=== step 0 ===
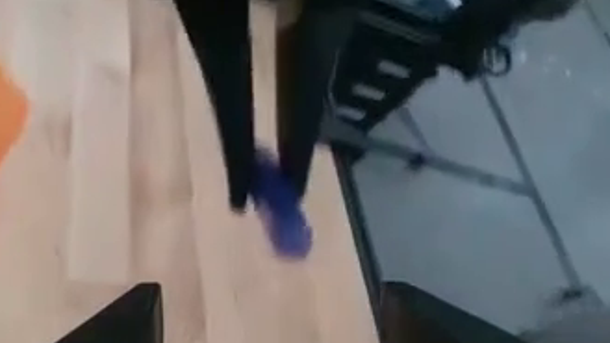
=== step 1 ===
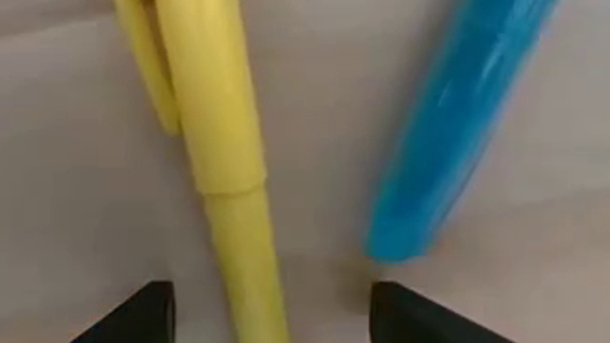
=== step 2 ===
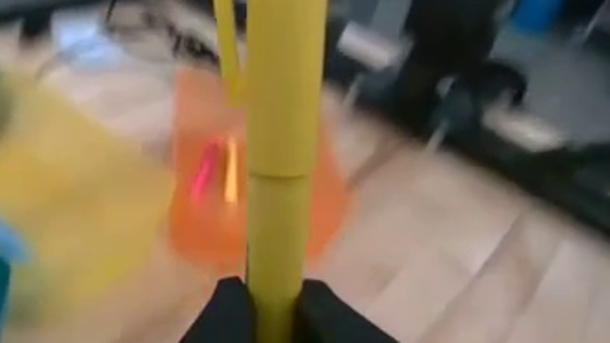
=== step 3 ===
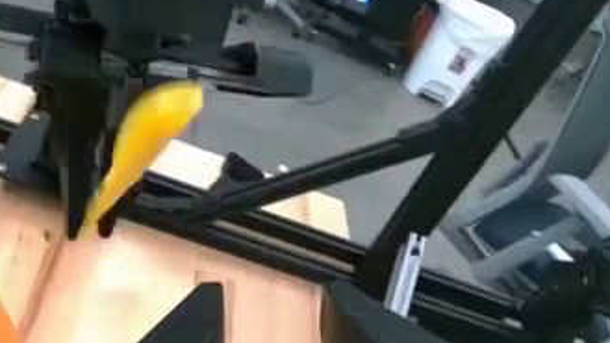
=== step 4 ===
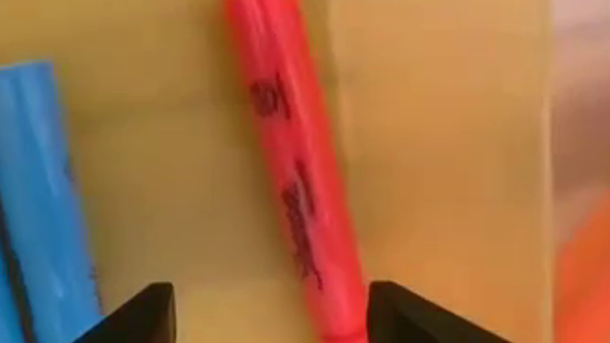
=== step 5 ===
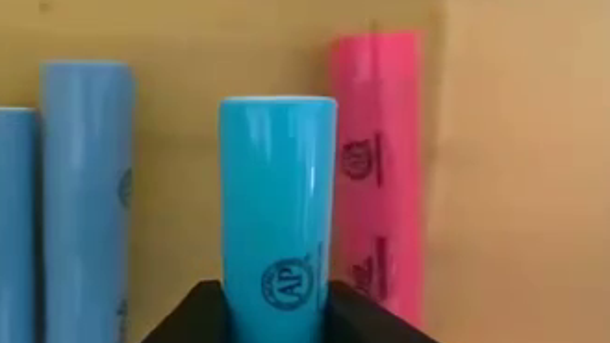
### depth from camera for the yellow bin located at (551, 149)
154 millimetres

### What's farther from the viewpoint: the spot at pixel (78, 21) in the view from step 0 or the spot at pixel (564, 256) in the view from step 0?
the spot at pixel (564, 256) in the view from step 0

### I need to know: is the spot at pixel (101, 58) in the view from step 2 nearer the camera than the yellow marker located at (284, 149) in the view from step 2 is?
nope

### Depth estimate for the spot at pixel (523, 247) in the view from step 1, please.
120 millimetres

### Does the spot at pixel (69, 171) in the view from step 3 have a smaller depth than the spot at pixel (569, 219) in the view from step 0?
yep

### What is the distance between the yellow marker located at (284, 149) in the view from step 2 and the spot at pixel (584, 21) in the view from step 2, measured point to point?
4602 millimetres

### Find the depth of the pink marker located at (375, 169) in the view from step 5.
124 millimetres

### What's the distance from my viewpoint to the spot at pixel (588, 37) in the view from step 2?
4097 millimetres

